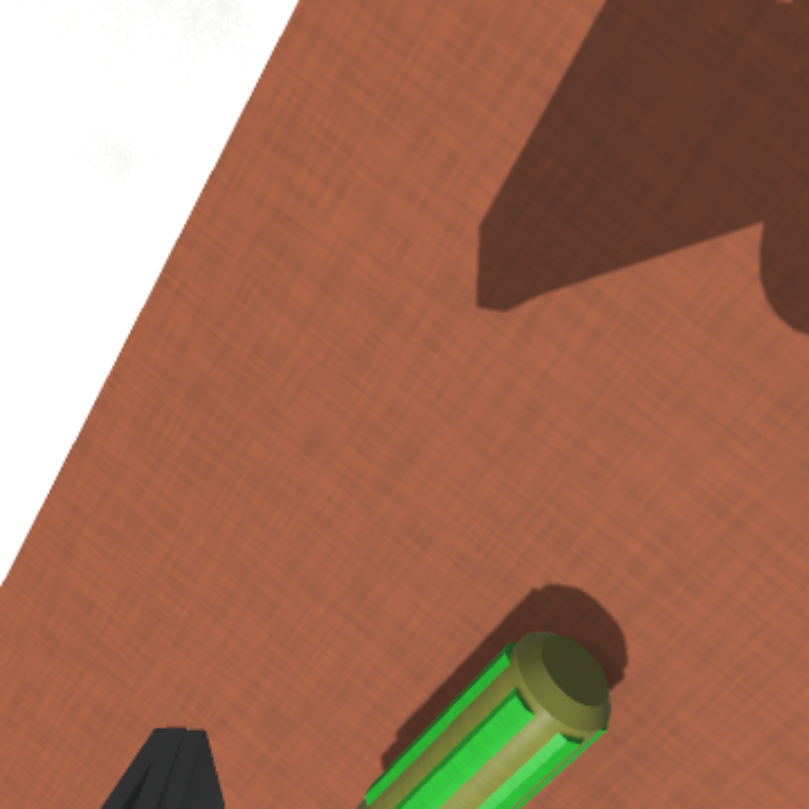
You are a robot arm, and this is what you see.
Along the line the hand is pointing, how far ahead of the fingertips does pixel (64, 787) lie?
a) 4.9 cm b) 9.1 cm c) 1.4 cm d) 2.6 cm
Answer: b)
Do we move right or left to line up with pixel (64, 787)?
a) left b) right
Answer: a)
